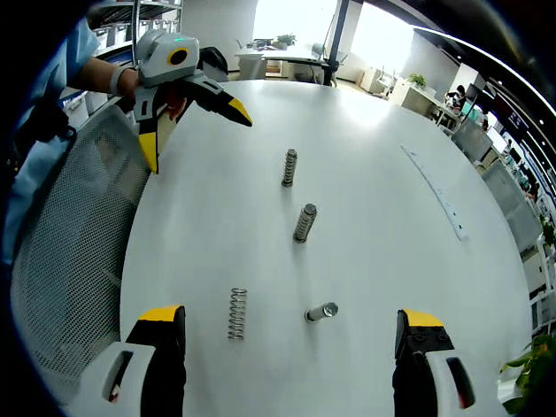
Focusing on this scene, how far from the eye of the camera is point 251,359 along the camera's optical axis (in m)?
0.136

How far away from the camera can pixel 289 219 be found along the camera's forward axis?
237mm

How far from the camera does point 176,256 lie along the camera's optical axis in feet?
0.633

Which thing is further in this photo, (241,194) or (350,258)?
(241,194)

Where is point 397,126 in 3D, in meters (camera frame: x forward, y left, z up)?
(0.505, -0.405, 0.293)

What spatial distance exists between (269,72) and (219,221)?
15.600 ft

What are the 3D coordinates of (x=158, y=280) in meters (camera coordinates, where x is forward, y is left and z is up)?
(0.172, 0.139, -0.079)

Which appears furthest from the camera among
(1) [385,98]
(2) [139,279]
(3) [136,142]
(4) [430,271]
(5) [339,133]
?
(1) [385,98]

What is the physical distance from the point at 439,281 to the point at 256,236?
28.5 cm

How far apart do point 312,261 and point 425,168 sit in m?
0.411

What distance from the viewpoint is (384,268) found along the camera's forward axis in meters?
0.204

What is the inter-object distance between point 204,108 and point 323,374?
1.216 ft

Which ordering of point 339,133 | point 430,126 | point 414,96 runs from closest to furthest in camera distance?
point 339,133, point 430,126, point 414,96

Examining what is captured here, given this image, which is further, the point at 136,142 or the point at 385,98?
the point at 385,98

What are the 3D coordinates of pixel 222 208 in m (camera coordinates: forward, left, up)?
(0.238, 0.072, 0.001)

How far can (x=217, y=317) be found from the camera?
0.522 feet

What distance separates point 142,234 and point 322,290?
0.787 ft

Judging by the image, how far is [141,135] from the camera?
152 mm

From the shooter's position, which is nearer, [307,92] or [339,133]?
[339,133]

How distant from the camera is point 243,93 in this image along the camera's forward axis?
1.664ft

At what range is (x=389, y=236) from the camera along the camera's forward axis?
0.768 feet

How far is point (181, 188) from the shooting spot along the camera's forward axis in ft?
0.835

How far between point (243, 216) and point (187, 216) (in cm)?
7.7
